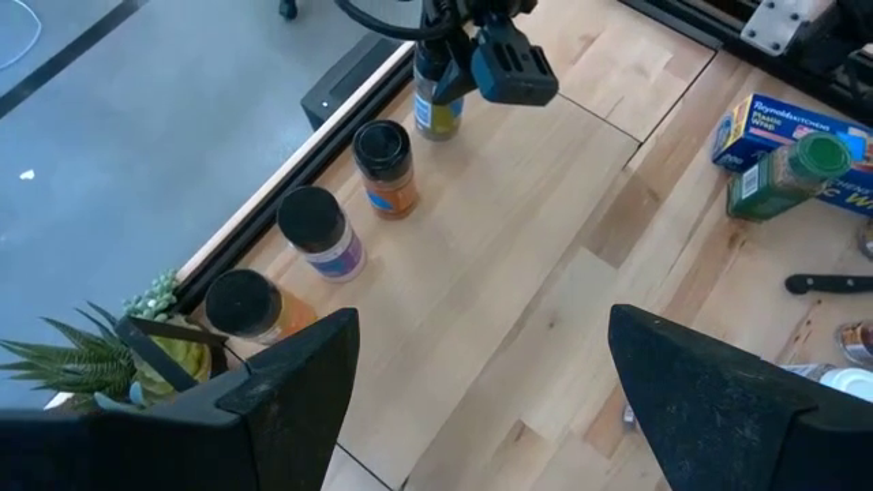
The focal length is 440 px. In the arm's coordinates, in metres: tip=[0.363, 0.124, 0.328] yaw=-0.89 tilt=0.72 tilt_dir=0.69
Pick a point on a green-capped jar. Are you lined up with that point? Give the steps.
Green-capped jar: pixel (793, 172)
Going straight down, the gripper lands at: (455, 392)
Gap right in the picture ≈ 0.302 m
Gap up in the picture ≈ 0.180 m
Picture right, in the arm's axes = (cos(yaw), sin(yaw)) = (cos(-0.89), sin(-0.89)) = (0.629, -0.777)
Picture up, in the arm's axes = (-sin(yaw), cos(yaw)) = (0.777, 0.629)
Move = gap right * picture right + gap up * picture up = 0.302 * (0.629, -0.777) + 0.180 * (0.777, 0.629) = (0.330, -0.121) m
New position = tip + move = (0.363, 0.124) + (0.330, -0.121) = (0.693, 0.003) m
Length of the move = sqrt(0.330^2 + (-0.121)^2) = 0.351 m
Lined up (within 0.02 m)? 0.351 >= 0.02, so no
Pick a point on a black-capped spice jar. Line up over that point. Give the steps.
Black-capped spice jar: pixel (319, 233)
Going straight down, the gripper lands at: (455, 392)
Gap right in the picture ≈ -0.094 m
Gap up in the picture ≈ 0.098 m
Picture right, in the arm's axes = (cos(yaw), sin(yaw)) = (cos(-0.89), sin(-0.89)) = (0.629, -0.777)
Picture up, in the arm's axes = (-sin(yaw), cos(yaw)) = (0.777, 0.629)
Move = gap right * picture right + gap up * picture up = -0.094 * (0.629, -0.777) + 0.098 * (0.777, 0.629) = (0.017, 0.135) m
New position = tip + move = (0.363, 0.124) + (0.017, 0.135) = (0.380, 0.259) m
Length of the move = sqrt(0.017^2 + 0.135^2) = 0.136 m
Lined up before moving (within 0.02 m)? 0.136 >= 0.02, so no
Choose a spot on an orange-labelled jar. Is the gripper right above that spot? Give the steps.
Orange-labelled jar: pixel (379, 147)
Going straight down, the gripper lands at: (455, 392)
Gap right in the picture ≈ -0.056 m
Gap up in the picture ≈ 0.168 m
Picture right, in the arm's axes = (cos(yaw), sin(yaw)) = (cos(-0.89), sin(-0.89)) = (0.629, -0.777)
Picture up, in the arm's axes = (-sin(yaw), cos(yaw)) = (0.777, 0.629)
Move = gap right * picture right + gap up * picture up = -0.056 * (0.629, -0.777) + 0.168 * (0.777, 0.629) = (0.095, 0.149) m
New position = tip + move = (0.363, 0.124) + (0.095, 0.149) = (0.458, 0.273) m
Length of the move = sqrt(0.095^2 + 0.149^2) = 0.177 m
Lined up (within 0.02 m)? 0.177 >= 0.02, so no
